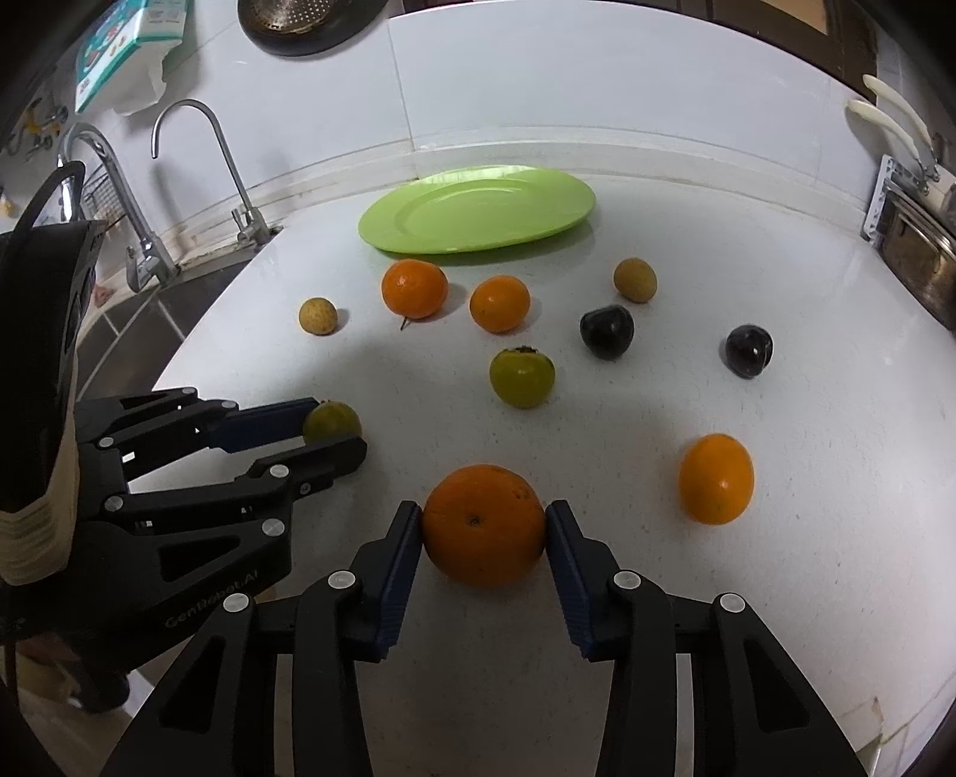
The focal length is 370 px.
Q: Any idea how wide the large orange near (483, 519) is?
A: 3.7 cm
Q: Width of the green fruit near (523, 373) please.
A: 2.8 cm
